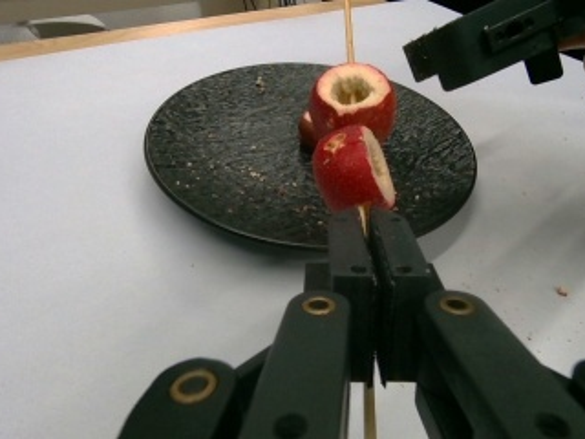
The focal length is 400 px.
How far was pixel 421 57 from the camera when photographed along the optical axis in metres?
0.233

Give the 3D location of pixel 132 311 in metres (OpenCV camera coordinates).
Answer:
(-0.071, 0.041, 0.182)

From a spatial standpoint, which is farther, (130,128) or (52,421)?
(130,128)

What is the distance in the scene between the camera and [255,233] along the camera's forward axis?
190mm

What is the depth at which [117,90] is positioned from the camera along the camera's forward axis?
32.8cm

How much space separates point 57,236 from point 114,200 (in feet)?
0.117

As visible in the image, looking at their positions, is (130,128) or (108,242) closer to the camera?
(108,242)

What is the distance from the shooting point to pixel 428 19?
1.736 ft

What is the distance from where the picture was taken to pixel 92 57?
37.0 cm

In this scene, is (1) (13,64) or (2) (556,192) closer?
(2) (556,192)

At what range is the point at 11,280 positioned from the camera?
7.56 inches

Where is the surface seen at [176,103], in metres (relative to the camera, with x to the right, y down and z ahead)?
(-0.077, -0.078, 0.272)

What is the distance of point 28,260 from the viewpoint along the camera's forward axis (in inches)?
7.90

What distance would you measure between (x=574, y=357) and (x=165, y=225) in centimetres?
21.3

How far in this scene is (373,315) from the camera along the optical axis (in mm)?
81

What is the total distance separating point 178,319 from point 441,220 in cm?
13.8

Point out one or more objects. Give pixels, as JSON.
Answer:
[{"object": "thin wooden skewer", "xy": [348, 24]}]

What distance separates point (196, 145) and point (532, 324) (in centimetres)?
21.2
